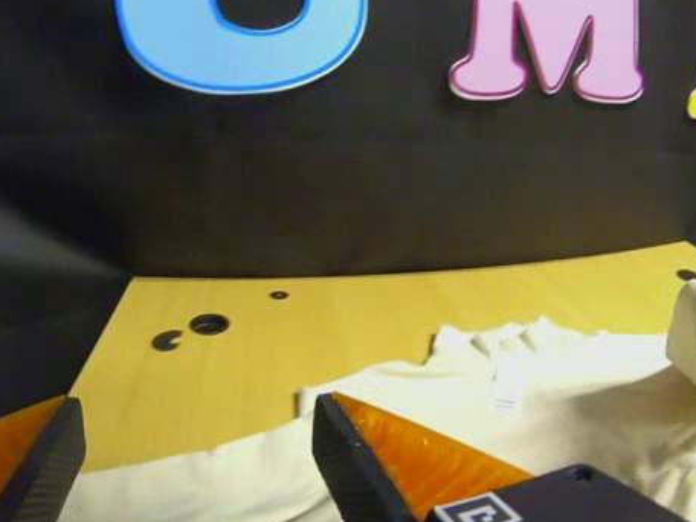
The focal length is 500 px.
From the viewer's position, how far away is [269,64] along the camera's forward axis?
1.668 feet

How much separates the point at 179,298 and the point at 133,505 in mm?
388

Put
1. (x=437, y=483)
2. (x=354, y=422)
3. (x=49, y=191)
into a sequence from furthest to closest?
(x=49, y=191)
(x=354, y=422)
(x=437, y=483)

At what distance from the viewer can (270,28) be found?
19.09 inches

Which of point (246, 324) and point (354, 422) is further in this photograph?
point (246, 324)

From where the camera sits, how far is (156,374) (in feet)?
1.70

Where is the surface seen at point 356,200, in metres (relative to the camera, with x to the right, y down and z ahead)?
(0.013, -0.092, 0.664)

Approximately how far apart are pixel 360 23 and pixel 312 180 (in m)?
0.24

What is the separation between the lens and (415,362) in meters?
0.57

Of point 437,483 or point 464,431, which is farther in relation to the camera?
point 464,431

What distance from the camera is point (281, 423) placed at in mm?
469

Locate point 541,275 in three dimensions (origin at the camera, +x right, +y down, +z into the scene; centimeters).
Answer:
(32.7, 3.8, 77.6)

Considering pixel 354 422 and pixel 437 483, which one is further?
pixel 354 422

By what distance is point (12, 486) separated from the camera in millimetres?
80

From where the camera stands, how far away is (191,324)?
2.025ft

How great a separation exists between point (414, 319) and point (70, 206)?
50.0 centimetres

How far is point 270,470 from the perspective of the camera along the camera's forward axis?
40.9cm

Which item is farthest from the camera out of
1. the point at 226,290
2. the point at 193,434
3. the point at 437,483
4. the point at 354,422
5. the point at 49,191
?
the point at 226,290

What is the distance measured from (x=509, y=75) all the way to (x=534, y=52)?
0.05 meters

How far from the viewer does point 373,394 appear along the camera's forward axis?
501 millimetres

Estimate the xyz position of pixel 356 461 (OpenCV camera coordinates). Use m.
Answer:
(0.006, 0.058, 0.116)

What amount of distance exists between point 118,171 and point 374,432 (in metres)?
0.56

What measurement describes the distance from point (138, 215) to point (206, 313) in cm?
18.1
